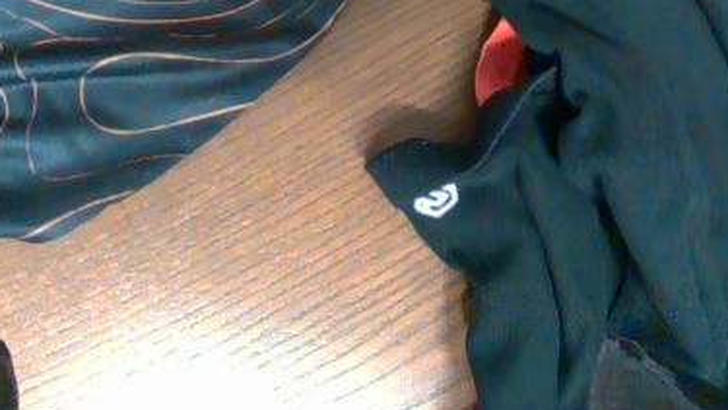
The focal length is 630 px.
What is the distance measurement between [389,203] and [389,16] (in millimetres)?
78

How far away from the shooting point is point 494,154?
232 mm

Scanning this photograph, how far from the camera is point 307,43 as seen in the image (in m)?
0.257

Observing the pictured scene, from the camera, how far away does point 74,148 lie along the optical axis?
0.243 metres

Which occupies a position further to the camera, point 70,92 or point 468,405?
point 468,405

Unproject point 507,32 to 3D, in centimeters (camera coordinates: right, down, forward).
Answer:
(5.7, -7.0, 25.6)

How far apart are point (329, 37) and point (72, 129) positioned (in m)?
0.112

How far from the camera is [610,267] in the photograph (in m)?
0.258

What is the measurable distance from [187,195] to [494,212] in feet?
0.395

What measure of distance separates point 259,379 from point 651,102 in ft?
0.595

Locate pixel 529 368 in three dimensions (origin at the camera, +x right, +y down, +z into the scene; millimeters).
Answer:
(59, 58, 239)

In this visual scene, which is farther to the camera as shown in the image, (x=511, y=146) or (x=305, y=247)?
(x=305, y=247)

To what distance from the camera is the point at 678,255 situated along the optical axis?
0.235 meters

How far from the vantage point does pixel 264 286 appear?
25.6 cm

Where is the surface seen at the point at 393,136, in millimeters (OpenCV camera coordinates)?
(11, -29, 263)

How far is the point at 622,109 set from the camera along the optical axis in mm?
220

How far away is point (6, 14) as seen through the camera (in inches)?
9.40

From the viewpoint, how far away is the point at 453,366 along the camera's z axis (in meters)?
0.268

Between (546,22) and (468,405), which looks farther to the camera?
(468,405)

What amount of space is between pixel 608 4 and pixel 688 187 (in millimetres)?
82

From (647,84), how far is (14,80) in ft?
0.802
